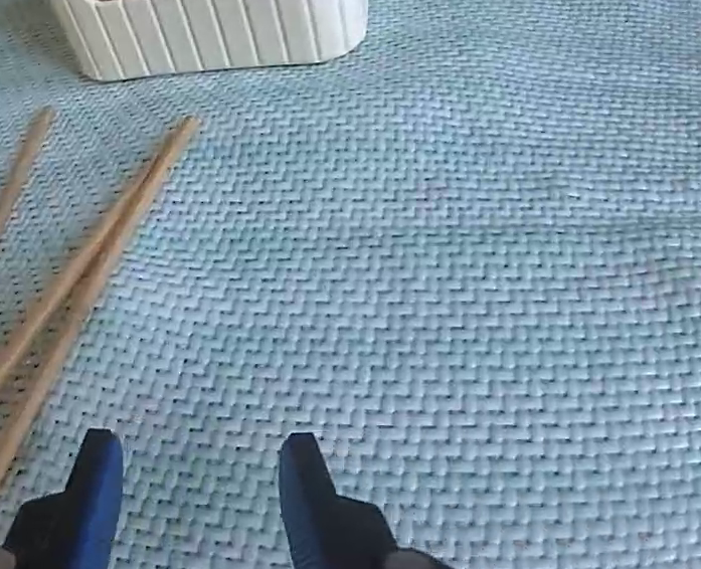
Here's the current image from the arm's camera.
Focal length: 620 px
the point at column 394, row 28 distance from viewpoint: 31 centimetres
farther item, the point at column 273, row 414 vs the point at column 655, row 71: The point at column 655, row 71
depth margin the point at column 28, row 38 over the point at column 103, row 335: 16 centimetres
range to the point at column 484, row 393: 18 centimetres
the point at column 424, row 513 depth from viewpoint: 16 centimetres
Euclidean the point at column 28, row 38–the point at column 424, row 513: 39 centimetres
